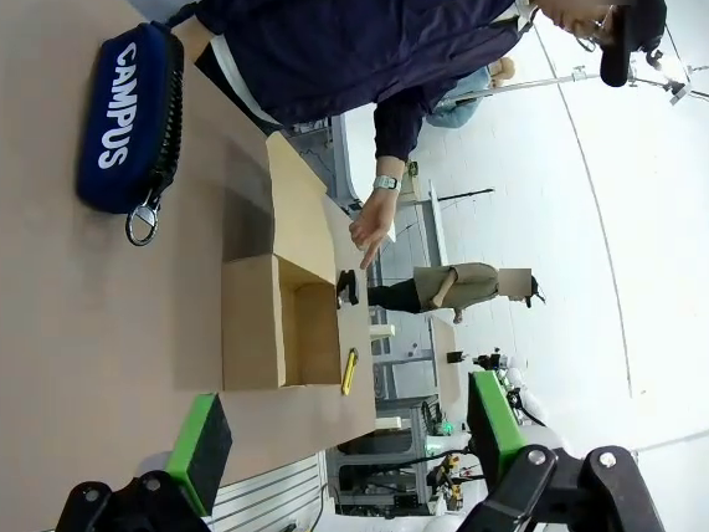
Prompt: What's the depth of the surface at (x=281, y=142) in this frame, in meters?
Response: approx. 0.688 m

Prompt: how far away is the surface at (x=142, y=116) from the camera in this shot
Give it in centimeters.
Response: approx. 38.8 cm

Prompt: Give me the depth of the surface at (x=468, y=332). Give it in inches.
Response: approx. 169.4 in

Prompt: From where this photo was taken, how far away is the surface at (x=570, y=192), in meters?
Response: approx. 4.218 m

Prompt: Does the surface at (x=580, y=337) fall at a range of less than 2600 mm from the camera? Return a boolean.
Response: false

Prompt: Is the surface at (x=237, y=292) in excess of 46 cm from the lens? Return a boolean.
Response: true

